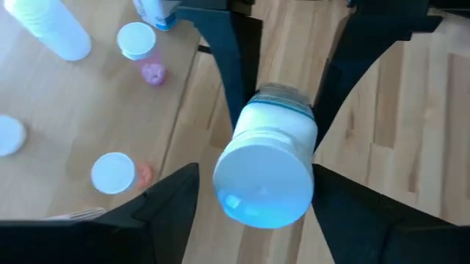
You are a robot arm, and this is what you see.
Query: How far does the pink bottle at (140, 47) sit to either side of the jaws? (Unit: cm) Digits only. Positive means left.
Result: 7.9
Query: how much distance between gripper fingers and the cap at (264, 180)
(Unit: cm) Digits only.
Result: 2.2
Query: In this wrist-cam shot, is the shelf board at (74, 125) right of the fingers? Write 1 for yes and 0 for no.
Result: 0
Query: What depth does the camera see the shelf board at (74, 125) at? (Unit: cm) Digits only.
Result: 21.0
Query: How much reach is still needed along the approach axis to get level with the pink bottle at (140, 47)? (Unit: cm) Digits only.
Result: 8.4
Query: For the tool to point directly at the pink bottle at (140, 47), does it move up or down in the camera picture?
Result: up
